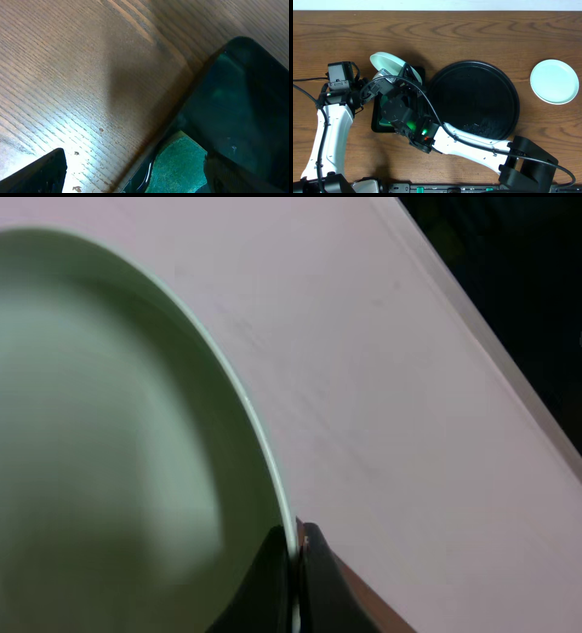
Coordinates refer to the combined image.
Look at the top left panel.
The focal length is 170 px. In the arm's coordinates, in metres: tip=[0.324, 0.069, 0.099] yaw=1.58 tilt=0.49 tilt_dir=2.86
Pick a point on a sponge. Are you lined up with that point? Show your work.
Sponge: at (177, 160)
Spot straight below the gripper: (120, 126)
Gap right in the image ≈ 0.059 m
Gap up in the image ≈ -0.032 m
Image right, in the arm's axes = (cos(yaw), sin(yaw)) = (cos(1.58), sin(1.58)) = (-0.009, 1.000)
Image up, in the arm's axes = (-sin(yaw), cos(yaw)) = (-1.000, -0.009)
Move = gap right × image right + gap up × image up = 0.059 × (-0.009, 1.000) + (-0.032) × (-1.000, -0.009) = (0.031, 0.059) m
Target = tip + move = (0.324, 0.069) + (0.031, 0.059) = (0.355, 0.128) m
Distance to move = √(0.031² + 0.059²) = 0.067 m
Lined up (within 0.02 m)? 0.067 ≥ 0.02, so no
